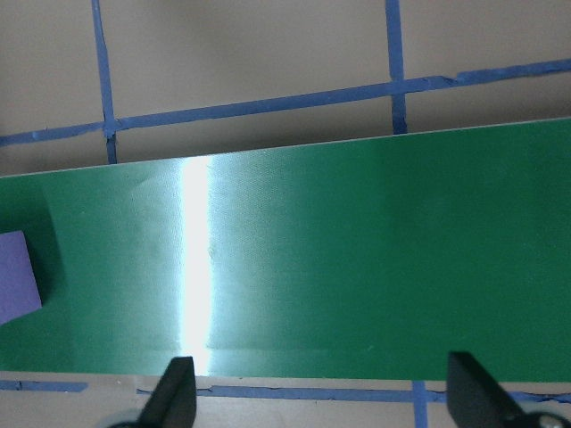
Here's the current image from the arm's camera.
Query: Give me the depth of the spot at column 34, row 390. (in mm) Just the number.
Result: 407
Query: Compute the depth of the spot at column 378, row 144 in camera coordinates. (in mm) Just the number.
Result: 244
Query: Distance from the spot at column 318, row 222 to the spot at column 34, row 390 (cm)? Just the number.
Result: 35.3
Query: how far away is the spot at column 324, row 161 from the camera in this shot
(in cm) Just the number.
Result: 25.2
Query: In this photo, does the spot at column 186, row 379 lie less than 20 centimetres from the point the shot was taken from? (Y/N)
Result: Y
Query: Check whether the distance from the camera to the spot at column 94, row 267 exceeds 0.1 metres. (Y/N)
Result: Y
